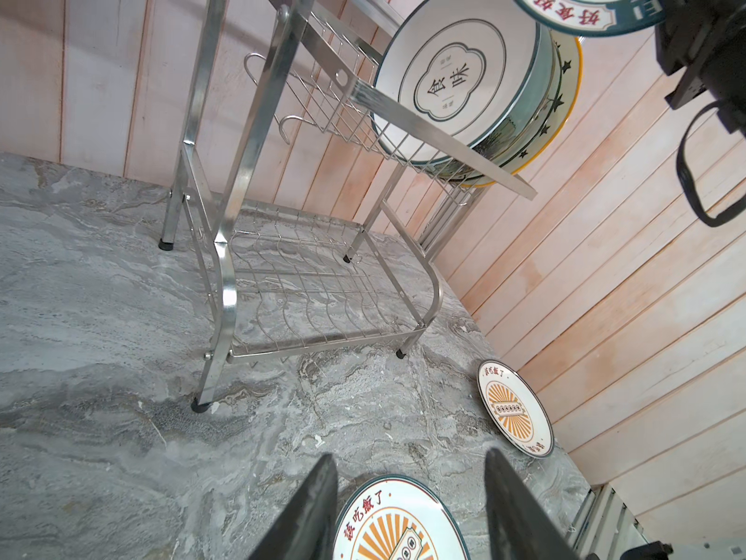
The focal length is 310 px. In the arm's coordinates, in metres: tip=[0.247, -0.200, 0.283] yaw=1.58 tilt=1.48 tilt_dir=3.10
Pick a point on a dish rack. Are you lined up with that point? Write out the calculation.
Dish rack: pixel (224, 291)
Where the gripper would land if lowered vertically: below the picture
Error right in the picture ≈ -0.105 m
Error up in the picture ≈ 0.163 m
Picture right, in the arm's axes = (cos(yaw), sin(yaw)) = (cos(1.58), sin(1.58)) = (-0.009, 1.000)
Picture up, in the arm's axes = (-sin(yaw), cos(yaw)) = (-1.000, -0.009)
Move = error right × picture right + error up × picture up = -0.105 × (-0.009, 1.000) + 0.163 × (-1.000, -0.009) = (-0.162, -0.106) m
New position = tip + move = (0.247, -0.200) + (-0.162, -0.106) = (0.085, -0.306) m
Distance to move = √((-0.162)² + (-0.106)²) = 0.194 m
Lined up (within 0.02 m)? 0.194 ≥ 0.02, so no
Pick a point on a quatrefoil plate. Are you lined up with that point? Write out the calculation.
Quatrefoil plate: pixel (456, 77)
Where the gripper would land if lowered vertically: below the picture
Error right in the picture ≈ -0.006 m
Error up in the picture ≈ 0.356 m
Picture right, in the arm's axes = (cos(yaw), sin(yaw)) = (cos(1.58), sin(1.58)) = (-0.009, 1.000)
Picture up, in the arm's axes = (-sin(yaw), cos(yaw)) = (-1.000, -0.009)
Move = error right × picture right + error up × picture up = -0.006 × (-0.009, 1.000) + 0.356 × (-1.000, -0.009) = (-0.356, -0.009) m
New position = tip + move = (0.247, -0.200) + (-0.356, -0.009) = (-0.109, -0.209) m
Distance to move = √((-0.356)² + (-0.009)²) = 0.356 m
Lined up (within 0.02 m)? 0.356 ≥ 0.02, so no
